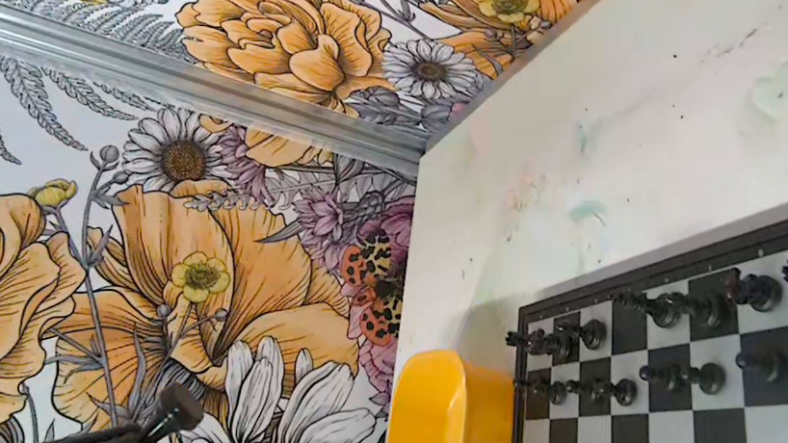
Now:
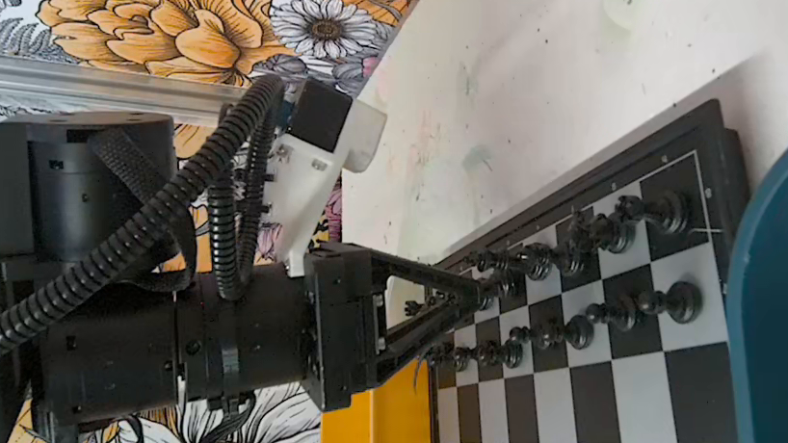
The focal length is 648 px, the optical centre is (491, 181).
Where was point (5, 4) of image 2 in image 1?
[152, 0]
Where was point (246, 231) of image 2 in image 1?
moved
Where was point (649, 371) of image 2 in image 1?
out of view
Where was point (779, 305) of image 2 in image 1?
out of view
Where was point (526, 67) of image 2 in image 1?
[654, 136]
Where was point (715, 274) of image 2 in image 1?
out of view
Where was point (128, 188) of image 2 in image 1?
moved
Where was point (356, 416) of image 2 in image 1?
[420, 438]
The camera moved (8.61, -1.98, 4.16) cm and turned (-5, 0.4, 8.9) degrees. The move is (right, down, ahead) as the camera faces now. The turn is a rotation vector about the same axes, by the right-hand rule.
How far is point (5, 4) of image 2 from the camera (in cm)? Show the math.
In image 1: (152, 0)
Lens distortion: small, but non-square pixels can throw off triangulation
Estimated depth ~ 67.7 cm
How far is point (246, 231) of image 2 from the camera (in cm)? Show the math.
In image 1: it moved, so can't triangulate
Estimated depth ~ 30.7 cm
